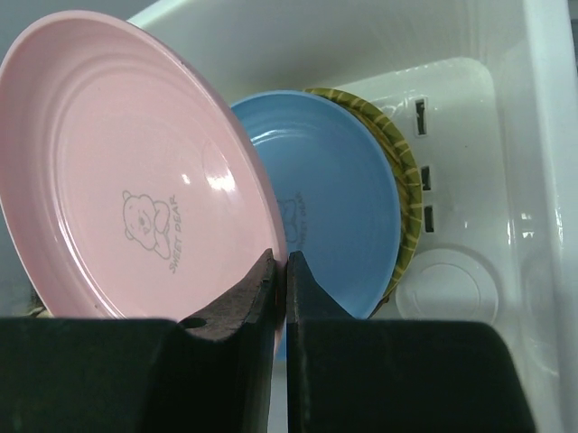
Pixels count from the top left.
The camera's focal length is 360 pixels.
[INFO] viewer distance to the blue plate at (334, 198): 0.261 m
[INFO] viewer distance to the yellow woven disc at (405, 180): 0.235 m
[INFO] viewer distance to the spot at (217, 147): 0.154 m
[INFO] viewer distance to the spot at (88, 155): 0.197 m
[INFO] viewer distance to the spot at (196, 170): 0.165 m
